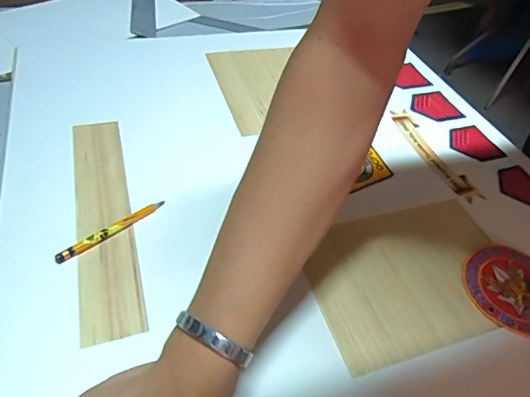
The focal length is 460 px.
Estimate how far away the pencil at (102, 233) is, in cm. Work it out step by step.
Edge pixels: (55, 262), (164, 201)
Real size parallel to the image plane ≈ 11.2 cm
Size in the image = √((164 - 55)² + (262 - 201)²) = 125 px
Distance = focal length × real size / size in the image = 460 × 11.2 / 125 = 41.2 cm
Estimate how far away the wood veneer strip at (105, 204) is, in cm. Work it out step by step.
Edge pixels: (105, 122), (114, 340)
Real size parallel to the image plane ≈ 20.7 cm
Size in the image = √((114 - 105)² + (340 - 122)²) = 218 px
Distance = focal length × real size / size in the image = 460 × 20.7 / 218 = 43.7 cm
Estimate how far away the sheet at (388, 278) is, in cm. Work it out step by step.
Edge pixels: (316, 303), (489, 241)
Real size parallel to the image plane ≈ 16.7 cm
Size in the image = √((489 - 316)² + (303 - 241)²) = 184 px
Distance = focal length × real size / size in the image = 460 × 16.7 / 184 = 41.8 cm
